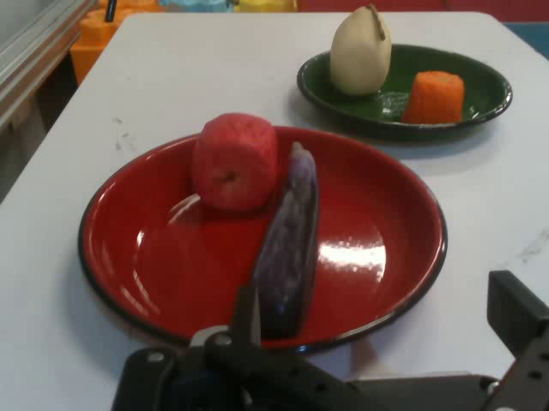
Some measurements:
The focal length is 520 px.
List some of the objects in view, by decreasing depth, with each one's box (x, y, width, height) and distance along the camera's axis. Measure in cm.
orange plastic block: [70, 0, 91, 84]; 96.3 cm
green plate: [298, 45, 214, 96]; 55.0 cm
white pear: [330, 7, 62, 89]; 54.5 cm
orange carrot piece: [402, 71, 63, 53]; 49.2 cm
red plate: [80, 127, 367, 223]; 37.9 cm
red apple: [192, 113, 85, 98]; 37.7 cm
purple eggplant: [253, 142, 66, 196]; 29.8 cm

